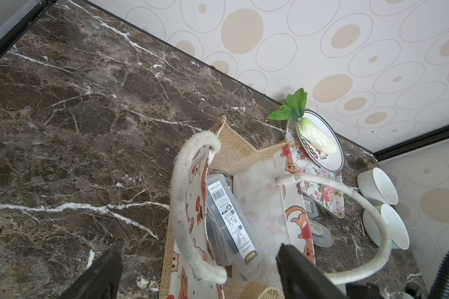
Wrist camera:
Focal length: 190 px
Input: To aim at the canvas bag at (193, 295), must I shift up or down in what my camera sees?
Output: down
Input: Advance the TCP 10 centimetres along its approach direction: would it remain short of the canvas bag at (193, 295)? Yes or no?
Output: no
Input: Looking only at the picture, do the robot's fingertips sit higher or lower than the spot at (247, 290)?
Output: higher
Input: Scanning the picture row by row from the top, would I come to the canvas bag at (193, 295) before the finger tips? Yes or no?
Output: no
